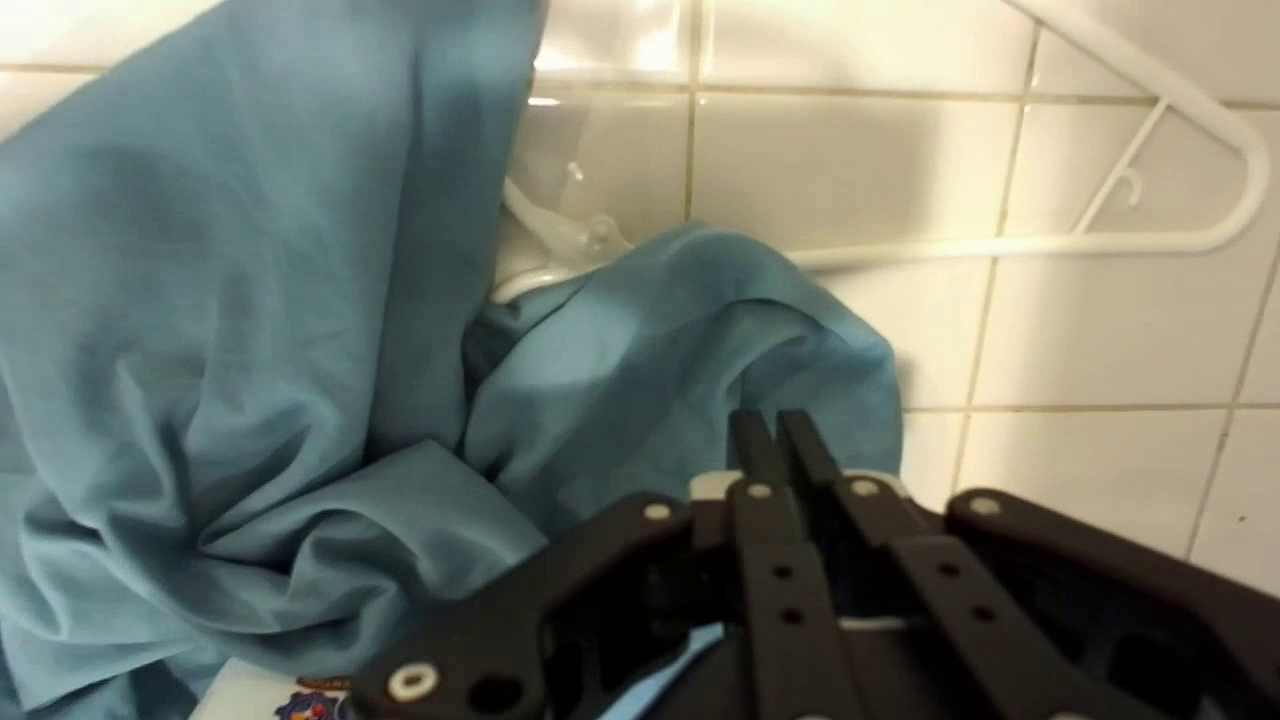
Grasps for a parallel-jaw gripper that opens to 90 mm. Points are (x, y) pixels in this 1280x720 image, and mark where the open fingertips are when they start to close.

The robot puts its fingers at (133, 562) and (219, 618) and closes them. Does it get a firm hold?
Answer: No

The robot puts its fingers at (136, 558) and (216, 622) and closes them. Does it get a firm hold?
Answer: No

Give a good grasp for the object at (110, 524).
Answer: [[92, 596], [210, 525]]

